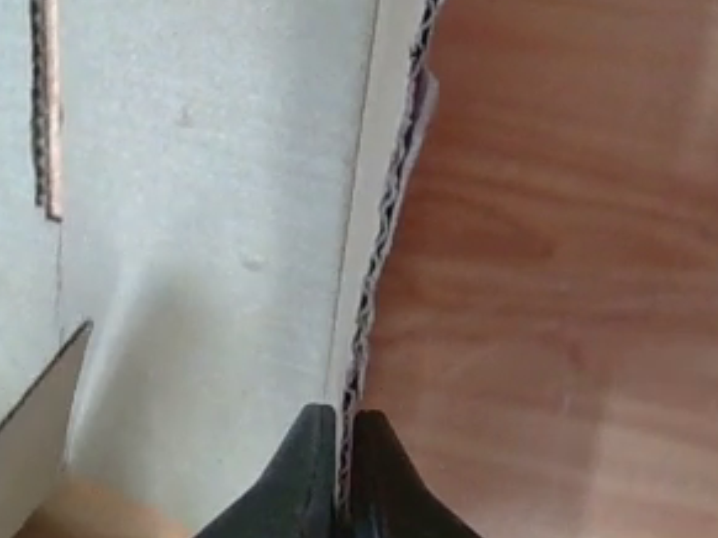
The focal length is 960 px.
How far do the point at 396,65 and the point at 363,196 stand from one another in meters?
0.023

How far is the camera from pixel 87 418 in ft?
0.673

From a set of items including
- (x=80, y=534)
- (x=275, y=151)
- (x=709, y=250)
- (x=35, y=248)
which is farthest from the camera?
(x=80, y=534)

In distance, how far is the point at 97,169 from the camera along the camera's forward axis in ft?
0.587

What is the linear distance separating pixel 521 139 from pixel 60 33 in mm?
84

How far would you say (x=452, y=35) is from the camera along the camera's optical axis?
0.481ft

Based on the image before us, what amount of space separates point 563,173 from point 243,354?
0.071m

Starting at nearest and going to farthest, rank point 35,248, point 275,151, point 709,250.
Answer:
point 709,250 < point 275,151 < point 35,248

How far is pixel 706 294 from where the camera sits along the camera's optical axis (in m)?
0.147

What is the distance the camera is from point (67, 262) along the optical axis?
0.190 metres

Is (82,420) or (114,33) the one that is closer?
(114,33)

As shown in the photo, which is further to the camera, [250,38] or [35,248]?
[35,248]

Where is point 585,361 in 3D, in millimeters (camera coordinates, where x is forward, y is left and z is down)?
(158, -37, 15)

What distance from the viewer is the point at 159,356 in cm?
19.1

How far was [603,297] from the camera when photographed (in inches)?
6.04

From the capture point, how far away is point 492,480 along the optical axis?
0.173m

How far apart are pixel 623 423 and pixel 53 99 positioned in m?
0.116

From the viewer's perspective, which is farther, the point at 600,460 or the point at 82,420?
the point at 82,420

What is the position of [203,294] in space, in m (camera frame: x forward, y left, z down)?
(0.181, 0.029, 0.005)

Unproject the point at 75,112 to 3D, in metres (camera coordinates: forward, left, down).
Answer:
(0.176, 0.052, -0.028)

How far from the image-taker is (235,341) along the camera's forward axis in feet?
0.599

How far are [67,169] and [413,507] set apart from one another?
110 mm

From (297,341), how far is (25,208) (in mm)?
61
